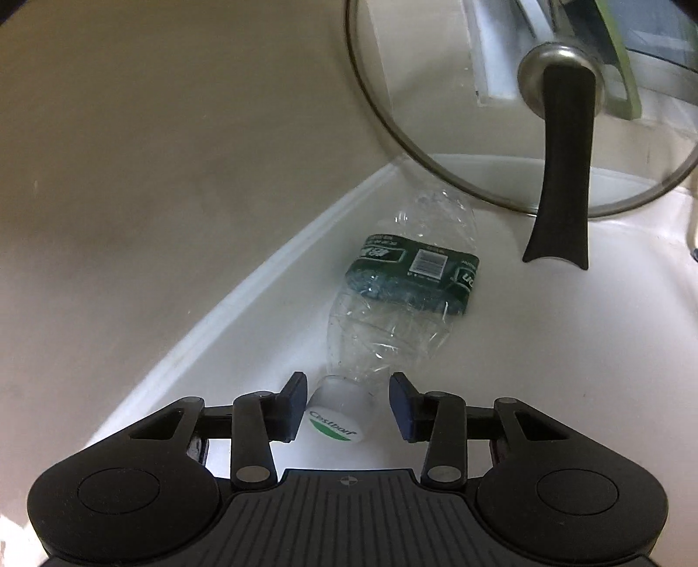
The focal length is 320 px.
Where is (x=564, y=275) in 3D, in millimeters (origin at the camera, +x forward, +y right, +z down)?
(211, 172, -16)

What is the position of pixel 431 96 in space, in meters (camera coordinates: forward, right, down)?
(0.280, 0.091, -0.204)

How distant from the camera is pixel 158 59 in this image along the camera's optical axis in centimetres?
11.0

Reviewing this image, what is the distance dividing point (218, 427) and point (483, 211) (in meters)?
0.30

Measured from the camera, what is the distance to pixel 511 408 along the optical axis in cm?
7.9

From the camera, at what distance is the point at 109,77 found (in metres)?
0.09

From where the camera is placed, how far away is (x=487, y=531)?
0.04 meters

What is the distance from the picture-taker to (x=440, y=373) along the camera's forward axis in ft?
0.58

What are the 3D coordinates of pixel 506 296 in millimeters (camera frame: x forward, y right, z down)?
(211, 115, 0)

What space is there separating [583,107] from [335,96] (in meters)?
0.19

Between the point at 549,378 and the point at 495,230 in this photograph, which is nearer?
the point at 549,378

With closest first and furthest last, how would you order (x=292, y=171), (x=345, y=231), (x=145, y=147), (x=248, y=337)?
(x=145, y=147) < (x=248, y=337) < (x=292, y=171) < (x=345, y=231)

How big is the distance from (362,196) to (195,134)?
16.2cm

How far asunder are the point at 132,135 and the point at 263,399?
13.0 centimetres

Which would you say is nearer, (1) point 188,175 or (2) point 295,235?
(1) point 188,175

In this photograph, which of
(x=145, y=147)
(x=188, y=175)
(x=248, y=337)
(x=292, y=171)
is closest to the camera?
(x=145, y=147)

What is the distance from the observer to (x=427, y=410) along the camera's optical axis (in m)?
0.09

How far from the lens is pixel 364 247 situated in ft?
0.81

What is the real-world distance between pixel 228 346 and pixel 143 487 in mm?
136

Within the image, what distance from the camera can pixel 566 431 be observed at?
0.06 meters

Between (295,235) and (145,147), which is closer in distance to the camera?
(145,147)

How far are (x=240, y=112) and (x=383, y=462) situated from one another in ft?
0.68

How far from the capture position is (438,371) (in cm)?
17.9
